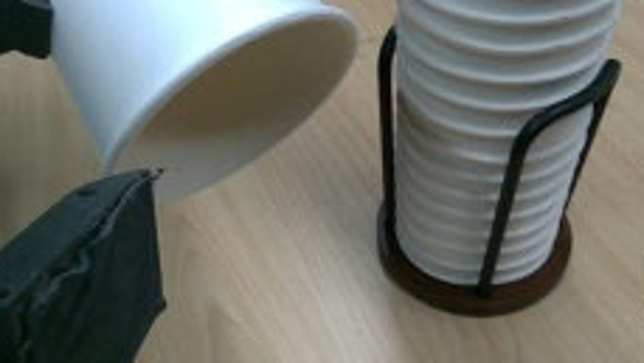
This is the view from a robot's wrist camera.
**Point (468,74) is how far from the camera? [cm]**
~22.2 cm.

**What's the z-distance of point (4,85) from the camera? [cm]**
~49.3 cm.

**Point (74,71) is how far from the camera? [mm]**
~158 mm.

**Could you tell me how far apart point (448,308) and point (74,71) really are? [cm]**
~21.7 cm.

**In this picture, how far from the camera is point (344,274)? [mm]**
~334 mm.

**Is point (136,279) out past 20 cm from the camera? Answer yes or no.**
No.

